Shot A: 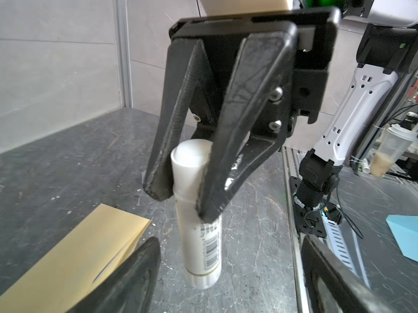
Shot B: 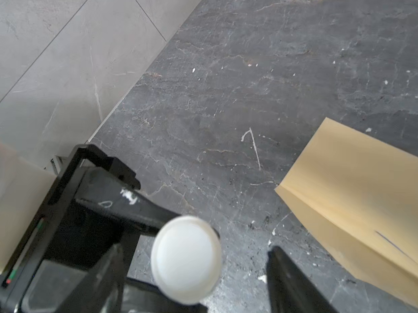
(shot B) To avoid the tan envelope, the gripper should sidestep left.
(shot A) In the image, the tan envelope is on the left.
